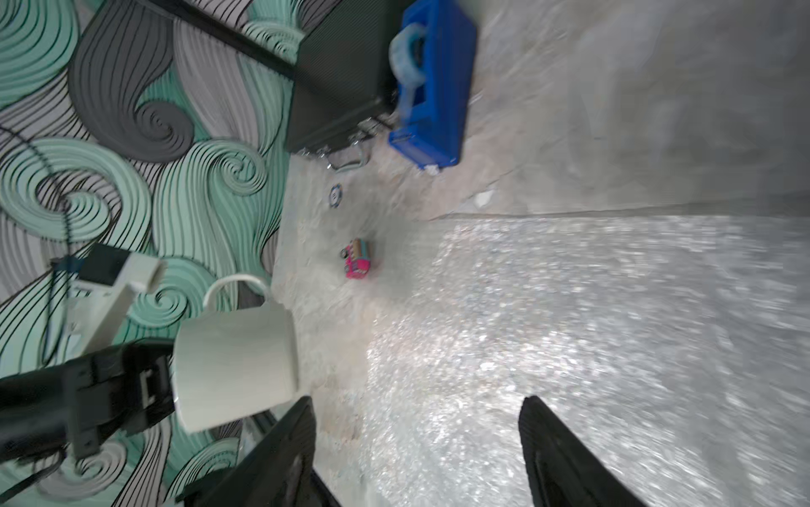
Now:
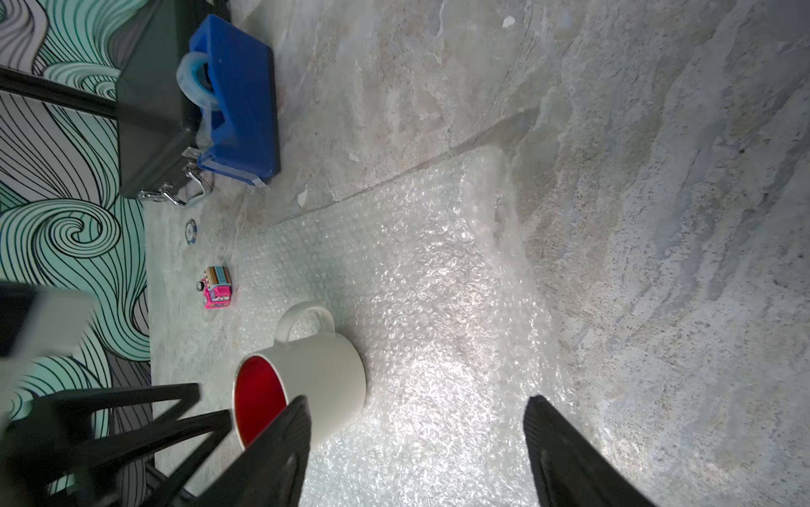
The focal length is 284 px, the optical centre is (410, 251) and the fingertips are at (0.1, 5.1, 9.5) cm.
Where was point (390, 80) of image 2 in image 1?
[665, 88]
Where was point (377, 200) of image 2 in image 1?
[611, 230]
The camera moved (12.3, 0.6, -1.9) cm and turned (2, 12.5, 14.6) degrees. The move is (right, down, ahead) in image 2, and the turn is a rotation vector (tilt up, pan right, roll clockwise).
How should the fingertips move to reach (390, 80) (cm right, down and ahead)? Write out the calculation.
Match in image 1: (665, 88)
Lens distortion: small
With the camera's turn undone = (665, 88) rotated by (-2, -12.5, -14.6) degrees = (529, 78)
Parallax in x = 529 − 390 = 139 px
Pixels from centre = 529 − 410 = 119 px
Depth = (focal length × move right − pixels from centre × move ahead) ÷ parallax = (284 × 12.3 − 119 × (-1.9)) ÷ 139 = (3493.2 − (-226.1)) ÷ 139 = 3719.3 ÷ 139 = 26.8 cm
Right of the camera ≈ -1.9 cm
Down from the camera ≈ -15.0 cm
From the fingertips = (right, down, depth) − fingertips = (-1.9, -15.0, 26.8) − (0.1, 5.1, 9.5) = (-2.0, -20.1, 17.3) cm
Between the fingers? no
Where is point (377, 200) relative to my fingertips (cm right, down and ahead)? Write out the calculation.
Match in image 1: (611, 230)
Lens distortion: small
With the camera's turn undone = (611, 230) rotated by (-2, -12.5, -14.6) degrees = (520, 205)
Parallax in x = 520 − 377 = 143 px
Pixels from centre = 520 − 410 = 110 px
Depth = (focal length × move right − pixels from centre × move ahead) ÷ parallax = (284 × 12.3 − 110 × (-1.9)) ÷ 143 = (3493.2 − (-209)) ÷ 143 = 3702.2 ÷ 143 = 25.9 cm
Right of the camera ≈ -3.0 cm
Down from the camera ≈ -4.3 cm
From the fingertips = (right, down, depth) − fingertips = (-3.0, -4.3, 25.9) − (0.1, 5.1, 9.5) = (-3.1, -9.4, 16.4) cm
Between the fingers? no
